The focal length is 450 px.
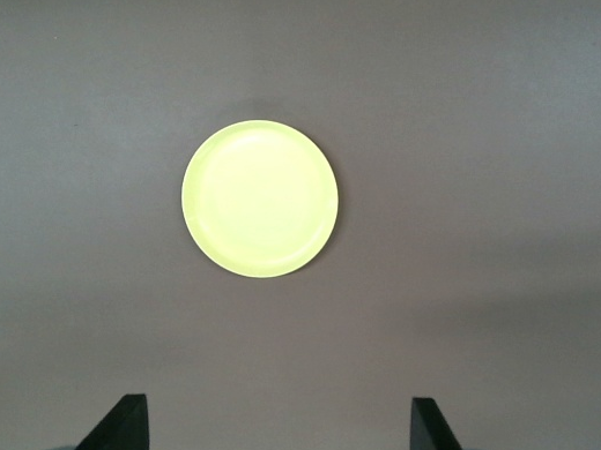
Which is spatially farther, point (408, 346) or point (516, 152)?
point (408, 346)

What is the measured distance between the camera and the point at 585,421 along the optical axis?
1.795 feet

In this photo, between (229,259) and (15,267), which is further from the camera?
(15,267)

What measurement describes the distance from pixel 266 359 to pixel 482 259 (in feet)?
0.986

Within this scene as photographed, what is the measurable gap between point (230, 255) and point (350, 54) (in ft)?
0.905

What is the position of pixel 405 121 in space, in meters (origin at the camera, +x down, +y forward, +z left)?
(-0.120, 0.524, -0.122)

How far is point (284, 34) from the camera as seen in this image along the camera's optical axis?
1.720ft

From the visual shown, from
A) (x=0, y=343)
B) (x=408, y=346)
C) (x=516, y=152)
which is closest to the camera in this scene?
(x=516, y=152)

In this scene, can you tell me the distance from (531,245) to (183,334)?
450 mm

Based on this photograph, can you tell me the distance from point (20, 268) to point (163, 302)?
0.196m

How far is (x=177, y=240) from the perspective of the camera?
0.568 meters

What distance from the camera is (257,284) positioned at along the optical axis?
565mm

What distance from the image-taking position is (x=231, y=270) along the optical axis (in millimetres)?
550

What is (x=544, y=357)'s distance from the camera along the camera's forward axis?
21.34 inches

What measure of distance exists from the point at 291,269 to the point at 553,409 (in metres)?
0.381

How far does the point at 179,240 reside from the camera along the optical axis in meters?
0.567

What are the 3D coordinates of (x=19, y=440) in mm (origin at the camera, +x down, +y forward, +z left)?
(305, 625, 398)

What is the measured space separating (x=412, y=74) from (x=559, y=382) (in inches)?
16.70

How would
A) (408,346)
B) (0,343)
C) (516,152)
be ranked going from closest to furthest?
(516,152) → (408,346) → (0,343)

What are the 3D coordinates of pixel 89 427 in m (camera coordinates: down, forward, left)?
(0.282, 0.611, 0.292)

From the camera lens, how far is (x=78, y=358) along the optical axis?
1.970 feet

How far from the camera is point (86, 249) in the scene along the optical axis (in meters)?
0.580

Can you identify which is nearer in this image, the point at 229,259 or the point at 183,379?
the point at 229,259
